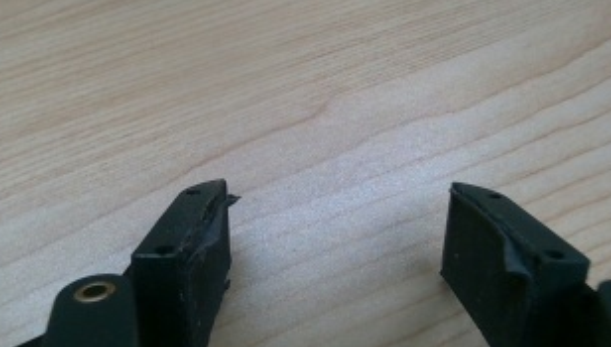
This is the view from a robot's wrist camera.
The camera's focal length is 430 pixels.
How much distance separates the camera from the spot at pixel (580, 179) in cm? Number only. 12.6
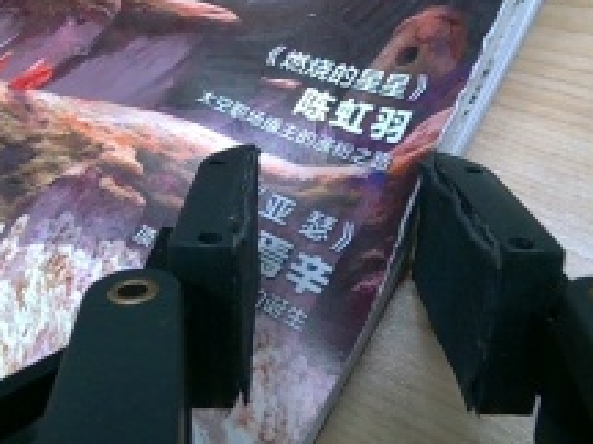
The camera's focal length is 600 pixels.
How much distance separates the camera from the magazine at pixel (50, 86) in cm? Number only. 13.0
